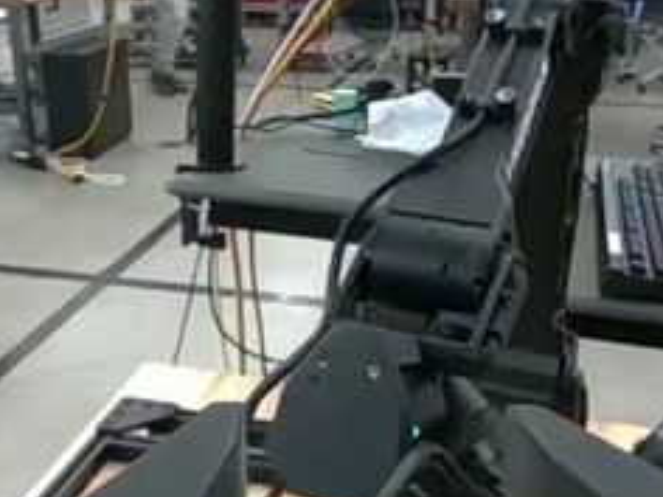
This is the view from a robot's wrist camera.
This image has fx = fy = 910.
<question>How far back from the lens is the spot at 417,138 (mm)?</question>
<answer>It's 1292 millimetres away.</answer>
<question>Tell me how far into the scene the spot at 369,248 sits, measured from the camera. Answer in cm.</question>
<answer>The spot at 369,248 sits about 43.4 centimetres away.</answer>
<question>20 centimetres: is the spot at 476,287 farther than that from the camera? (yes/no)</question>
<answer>yes</answer>
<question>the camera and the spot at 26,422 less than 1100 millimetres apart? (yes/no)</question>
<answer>no</answer>
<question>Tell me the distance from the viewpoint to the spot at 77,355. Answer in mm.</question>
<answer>2817 millimetres from the camera.</answer>
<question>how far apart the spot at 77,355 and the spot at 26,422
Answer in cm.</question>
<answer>I get 39.1 centimetres.</answer>
